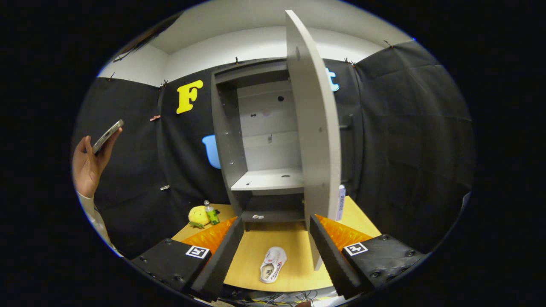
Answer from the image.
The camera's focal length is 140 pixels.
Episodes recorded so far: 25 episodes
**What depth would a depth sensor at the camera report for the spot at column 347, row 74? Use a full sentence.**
Looking through the camera, the spot at column 347, row 74 is about 80.5 centimeters away.

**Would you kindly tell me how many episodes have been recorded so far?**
So far, 25 episodes have been recorded.

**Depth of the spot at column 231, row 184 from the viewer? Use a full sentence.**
The distance between the lens and the spot at column 231, row 184 is 60.4 centimeters.

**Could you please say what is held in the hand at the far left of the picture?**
It looks like a mobile phone.

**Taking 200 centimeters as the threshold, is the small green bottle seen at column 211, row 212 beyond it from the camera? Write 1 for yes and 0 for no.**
0

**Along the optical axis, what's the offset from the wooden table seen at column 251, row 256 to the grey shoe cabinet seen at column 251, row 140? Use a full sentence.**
The grey shoe cabinet seen at column 251, row 140 is more remote from the camera than the wooden table seen at column 251, row 256 by 36.8 centimeters.

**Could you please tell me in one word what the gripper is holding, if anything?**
Nothing

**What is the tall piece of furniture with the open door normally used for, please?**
Storing things

